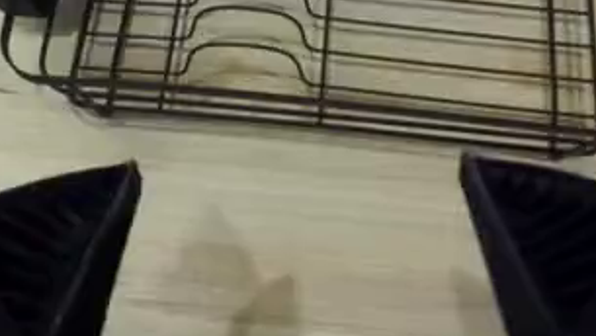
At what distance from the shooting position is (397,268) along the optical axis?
0.476 meters

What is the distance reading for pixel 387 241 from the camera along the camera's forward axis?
18.92 inches

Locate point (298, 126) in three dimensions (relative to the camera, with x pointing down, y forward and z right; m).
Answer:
(-0.030, 0.501, 0.000)

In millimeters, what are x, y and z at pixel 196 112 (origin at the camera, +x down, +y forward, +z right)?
(-39, 498, -71)

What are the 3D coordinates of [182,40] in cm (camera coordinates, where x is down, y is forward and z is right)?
(-9.4, 51.7, -8.5)

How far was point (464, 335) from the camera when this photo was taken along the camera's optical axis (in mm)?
465

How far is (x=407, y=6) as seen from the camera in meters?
0.533

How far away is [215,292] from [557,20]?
1.046ft

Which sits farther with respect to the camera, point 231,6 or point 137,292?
point 231,6

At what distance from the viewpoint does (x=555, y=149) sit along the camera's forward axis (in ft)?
1.621

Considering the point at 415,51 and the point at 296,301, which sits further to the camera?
the point at 415,51

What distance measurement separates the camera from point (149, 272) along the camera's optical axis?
0.470 meters

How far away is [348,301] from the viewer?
46.9cm

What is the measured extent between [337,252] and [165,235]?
0.114 meters

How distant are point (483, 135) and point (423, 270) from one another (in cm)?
10.5

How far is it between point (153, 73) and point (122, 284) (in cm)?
14.9

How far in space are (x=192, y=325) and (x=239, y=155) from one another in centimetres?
11.6

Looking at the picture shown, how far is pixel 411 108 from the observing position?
503 mm

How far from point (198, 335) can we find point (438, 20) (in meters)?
0.282

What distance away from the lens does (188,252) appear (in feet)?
1.557

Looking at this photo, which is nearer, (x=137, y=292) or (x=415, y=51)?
(x=137, y=292)
